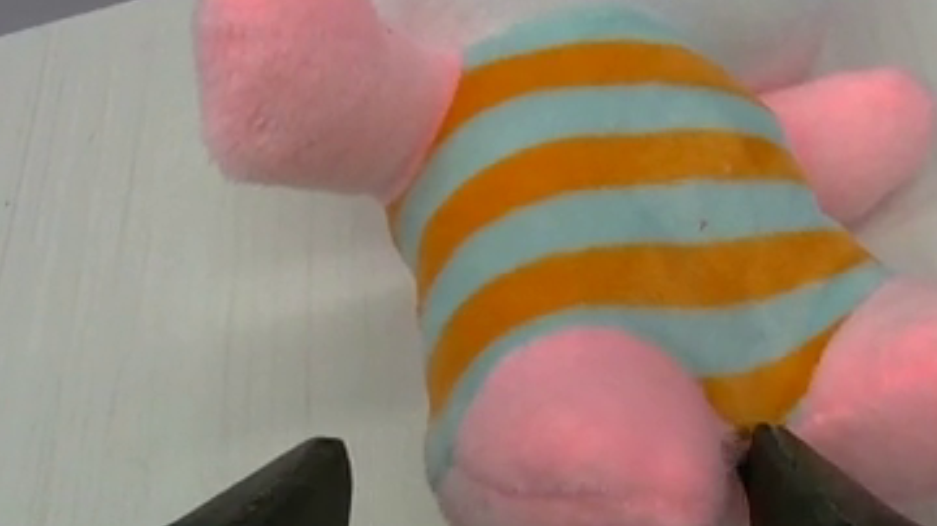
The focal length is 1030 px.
[request] How far from the tips of my gripper is the top board at 6,342? Tell me briefly.
[reply] About 6.6 inches.
